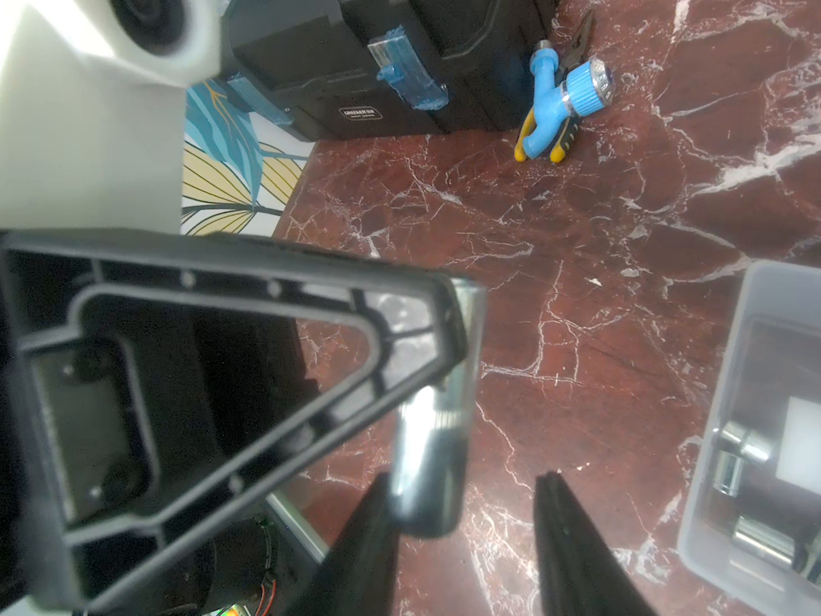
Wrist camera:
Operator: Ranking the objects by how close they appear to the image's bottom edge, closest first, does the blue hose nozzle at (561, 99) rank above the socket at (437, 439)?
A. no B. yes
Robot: A.
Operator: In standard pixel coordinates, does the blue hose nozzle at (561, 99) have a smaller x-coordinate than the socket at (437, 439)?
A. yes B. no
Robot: B.
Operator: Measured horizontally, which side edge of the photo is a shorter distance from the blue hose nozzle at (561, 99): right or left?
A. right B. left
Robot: A.
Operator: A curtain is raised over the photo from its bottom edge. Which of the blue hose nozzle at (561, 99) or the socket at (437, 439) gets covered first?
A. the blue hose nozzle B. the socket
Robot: B.
